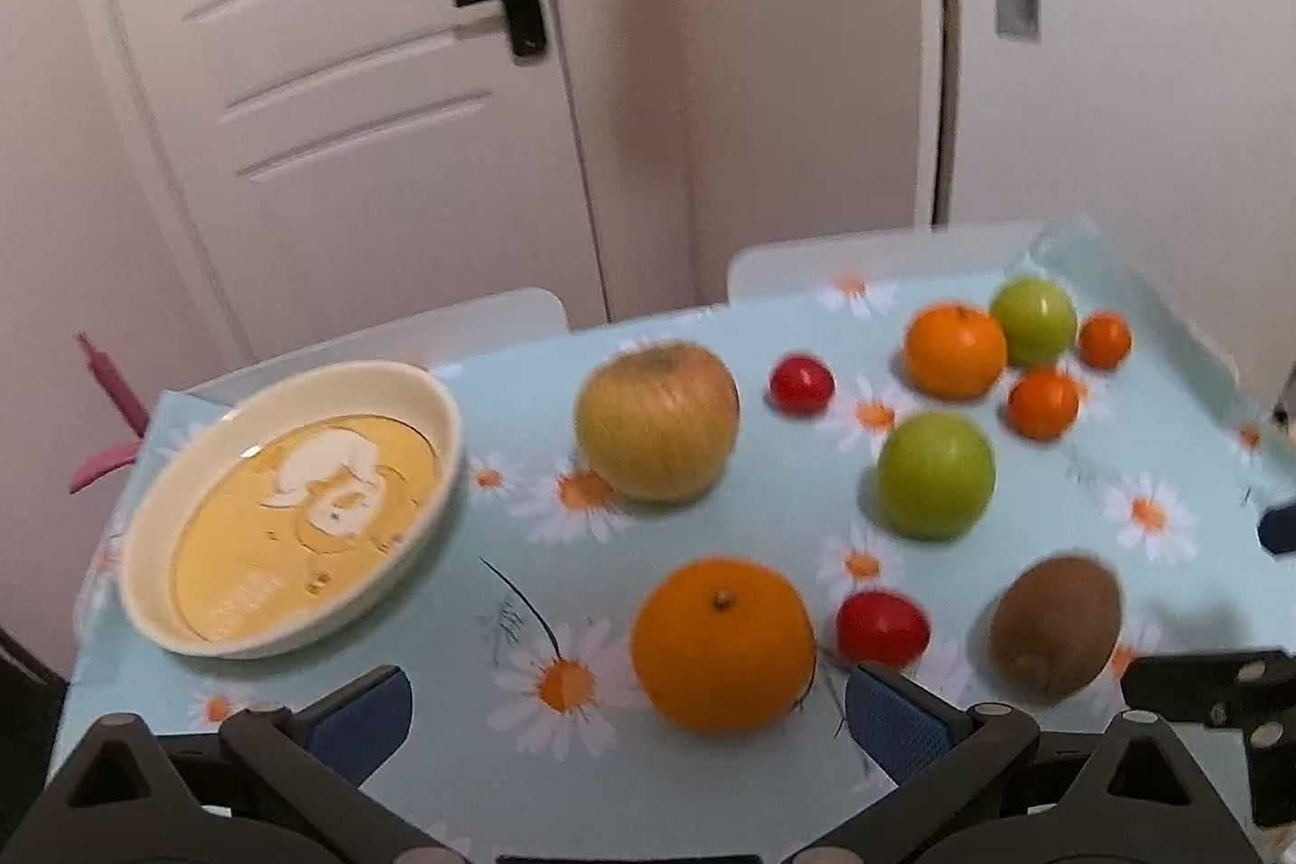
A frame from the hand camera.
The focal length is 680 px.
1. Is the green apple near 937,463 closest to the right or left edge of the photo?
right
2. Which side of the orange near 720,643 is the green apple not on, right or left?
left
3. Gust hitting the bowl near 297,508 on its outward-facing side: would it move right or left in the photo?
right
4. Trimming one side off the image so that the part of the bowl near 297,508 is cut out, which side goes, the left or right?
left
